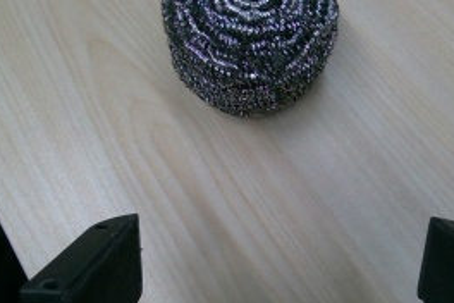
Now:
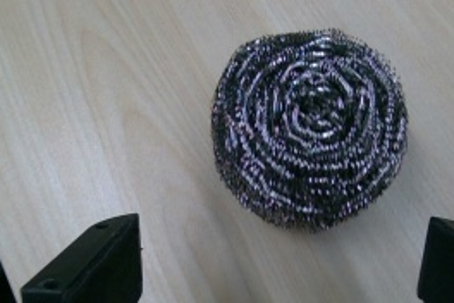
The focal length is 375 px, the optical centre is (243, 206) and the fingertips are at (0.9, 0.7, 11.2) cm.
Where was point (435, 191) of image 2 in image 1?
[381, 76]
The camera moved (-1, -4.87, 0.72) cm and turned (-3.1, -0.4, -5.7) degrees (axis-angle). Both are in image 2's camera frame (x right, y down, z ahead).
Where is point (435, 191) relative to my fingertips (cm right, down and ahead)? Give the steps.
Match in image 1: (381, 76)
Lens distortion: small
Corrected for the turn = (381, 76) rotated by (3.1, 0.4, 5.7) degrees = (400, 67)
Parallax in y = 67 - 191 = -124 px
Pixels from centre = 67 - 206 = -139 px
Depth = (focal length * move down - pixels from centre * move ahead) / parallax = (375 * (-4.87) - (-139) * 0.72) / (-124) = (-1826.25 - (-100.08)) / (-124) = -1726.17 / (-124) = 13.9 cm
Right of the camera = (x - centre x) * depth / focal length = (435 - 243) * 13.9 / 375 = 7.1 cm
Down from the camera = (y - centre y) * depth / focal length = (191 - 206) * 13.9 / 375 = -0.6 cm
Offset = (right, down, depth) - fingertips = (7.1, -0.6, 13.9) - (0.9, 0.7, 11.2) = (6.2, -1.3, 2.7) cm
If I closed now, would that point be between the fingertips? no
